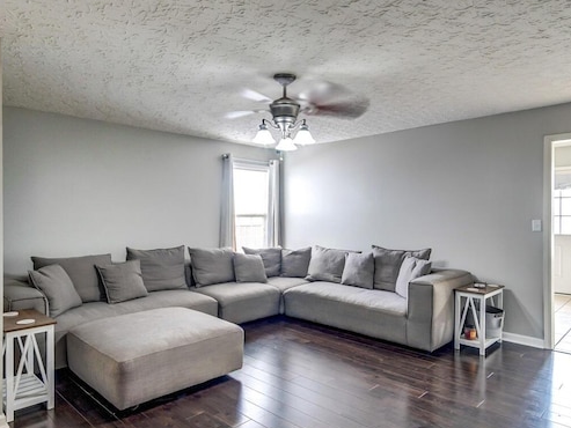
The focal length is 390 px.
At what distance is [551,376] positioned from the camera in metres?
3.34

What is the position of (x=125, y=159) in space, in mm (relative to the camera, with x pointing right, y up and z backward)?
(-1966, 678, -4833)

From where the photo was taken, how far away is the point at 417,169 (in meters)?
5.00

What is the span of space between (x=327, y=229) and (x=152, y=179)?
264 centimetres

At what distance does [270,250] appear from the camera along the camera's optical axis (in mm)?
5904

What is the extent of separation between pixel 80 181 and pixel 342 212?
347 centimetres

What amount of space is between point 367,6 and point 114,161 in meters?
3.70

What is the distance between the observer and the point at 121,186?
4.79m

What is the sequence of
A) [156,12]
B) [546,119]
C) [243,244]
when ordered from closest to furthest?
[156,12]
[546,119]
[243,244]

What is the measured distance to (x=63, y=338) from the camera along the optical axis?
11.0 ft

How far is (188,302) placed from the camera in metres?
4.23

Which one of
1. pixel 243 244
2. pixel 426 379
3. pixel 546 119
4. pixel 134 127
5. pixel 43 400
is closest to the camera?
pixel 43 400

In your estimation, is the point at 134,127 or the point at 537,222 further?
the point at 134,127

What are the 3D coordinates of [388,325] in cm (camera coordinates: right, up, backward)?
(107, -116, -412)

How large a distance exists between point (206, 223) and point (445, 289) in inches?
129

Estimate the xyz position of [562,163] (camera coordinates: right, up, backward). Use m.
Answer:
(4.47, 0.82, -6.41)

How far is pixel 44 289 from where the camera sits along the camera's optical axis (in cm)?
352

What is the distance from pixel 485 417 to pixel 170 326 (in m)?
2.37

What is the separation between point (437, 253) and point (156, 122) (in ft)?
12.2

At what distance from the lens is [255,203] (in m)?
6.38

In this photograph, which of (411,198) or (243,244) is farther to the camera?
(243,244)

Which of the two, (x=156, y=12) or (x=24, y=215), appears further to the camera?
(x=24, y=215)

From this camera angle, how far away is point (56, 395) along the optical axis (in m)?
3.02
